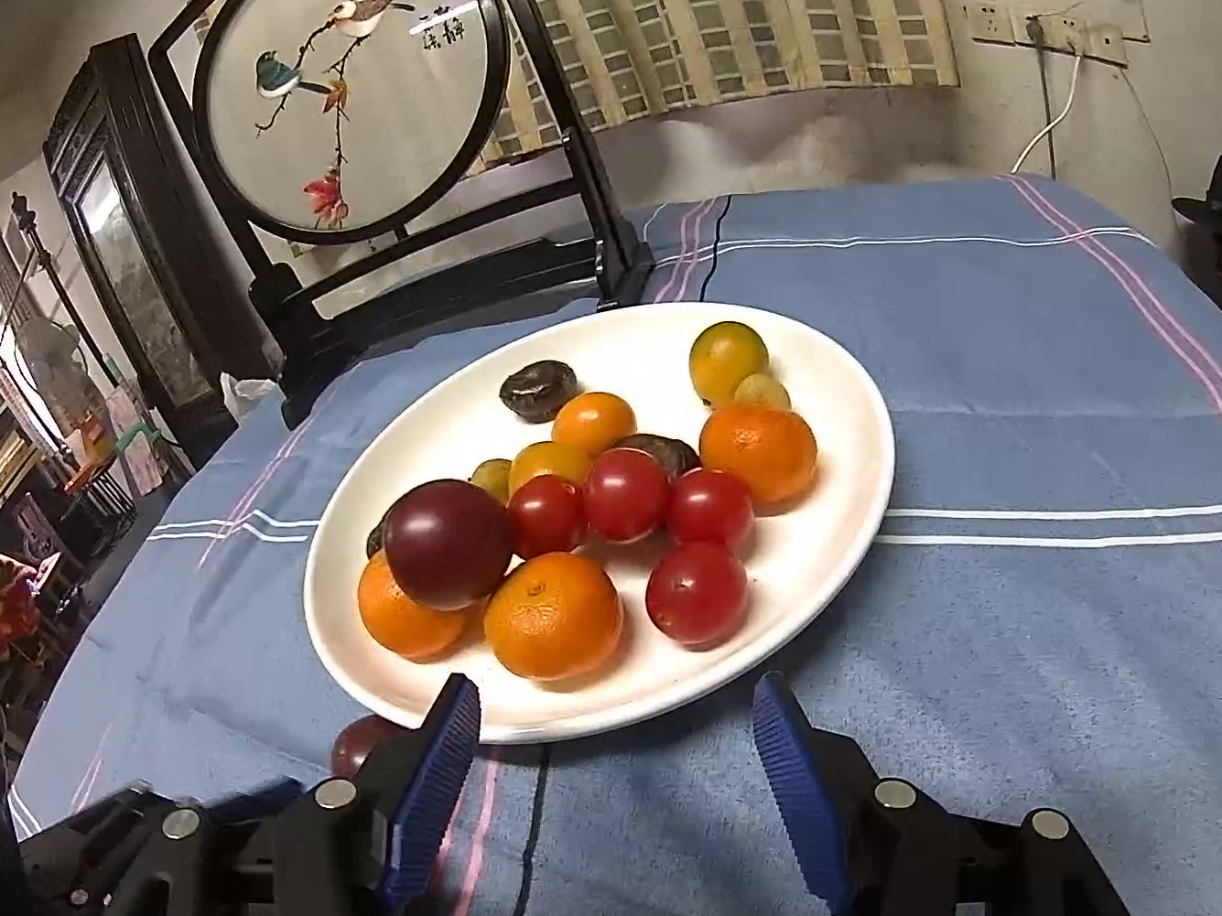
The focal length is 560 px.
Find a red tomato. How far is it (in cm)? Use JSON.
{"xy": [698, 584], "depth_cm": 16.0}
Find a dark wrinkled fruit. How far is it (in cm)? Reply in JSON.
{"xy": [535, 390], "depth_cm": 28.4}
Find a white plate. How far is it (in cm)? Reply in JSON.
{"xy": [805, 551], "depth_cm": 18.3}
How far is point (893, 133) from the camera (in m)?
0.707
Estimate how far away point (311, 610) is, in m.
0.201
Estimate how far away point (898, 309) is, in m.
0.289
